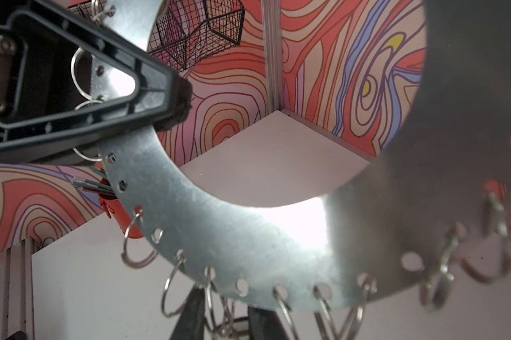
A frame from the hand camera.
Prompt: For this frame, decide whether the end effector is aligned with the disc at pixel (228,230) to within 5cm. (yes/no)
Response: Yes

